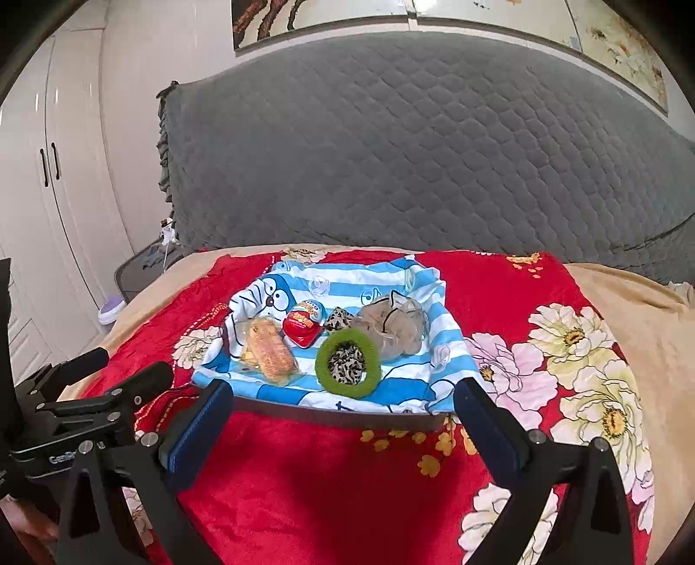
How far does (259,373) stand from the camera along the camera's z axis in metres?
0.323

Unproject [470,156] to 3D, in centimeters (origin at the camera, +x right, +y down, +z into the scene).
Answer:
(28.0, -32.9, 48.5)

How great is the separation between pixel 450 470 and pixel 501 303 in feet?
0.902

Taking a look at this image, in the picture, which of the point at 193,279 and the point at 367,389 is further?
the point at 193,279

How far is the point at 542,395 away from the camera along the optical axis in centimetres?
23.1

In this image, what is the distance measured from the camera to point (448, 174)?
1.703 ft

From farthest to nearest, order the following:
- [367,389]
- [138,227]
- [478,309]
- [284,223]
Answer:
[138,227] → [284,223] → [478,309] → [367,389]

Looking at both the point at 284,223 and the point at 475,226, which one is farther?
the point at 284,223

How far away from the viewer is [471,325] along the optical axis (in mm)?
350

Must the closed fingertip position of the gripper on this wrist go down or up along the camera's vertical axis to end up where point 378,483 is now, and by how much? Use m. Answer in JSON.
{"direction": "down", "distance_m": 0.129}

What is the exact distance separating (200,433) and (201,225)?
81.7 centimetres

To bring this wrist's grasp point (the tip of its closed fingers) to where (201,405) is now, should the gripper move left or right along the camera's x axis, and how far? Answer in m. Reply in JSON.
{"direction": "left", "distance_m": 0.055}

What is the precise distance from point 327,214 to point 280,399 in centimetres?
49.1

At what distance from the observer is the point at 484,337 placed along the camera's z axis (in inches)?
12.90

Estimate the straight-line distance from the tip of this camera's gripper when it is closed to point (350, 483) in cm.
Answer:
15.2

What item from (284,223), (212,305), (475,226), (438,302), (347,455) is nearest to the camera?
(347,455)

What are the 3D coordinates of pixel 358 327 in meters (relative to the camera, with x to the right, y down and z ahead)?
(0.015, 0.029, 0.329)

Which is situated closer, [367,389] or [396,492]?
[396,492]

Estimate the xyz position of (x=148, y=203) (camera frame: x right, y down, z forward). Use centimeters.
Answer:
(-105.0, -53.3, 106.1)

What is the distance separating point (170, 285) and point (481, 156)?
2.639 feet

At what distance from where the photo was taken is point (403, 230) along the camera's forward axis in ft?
1.991

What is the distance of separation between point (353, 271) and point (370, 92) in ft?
1.427

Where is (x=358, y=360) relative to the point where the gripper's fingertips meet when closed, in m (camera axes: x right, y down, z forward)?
(0.013, 0.029, 0.172)

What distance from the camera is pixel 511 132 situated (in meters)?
0.425

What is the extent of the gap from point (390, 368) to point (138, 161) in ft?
5.010

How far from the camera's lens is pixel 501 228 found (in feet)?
1.769

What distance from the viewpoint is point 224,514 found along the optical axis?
17.8 centimetres
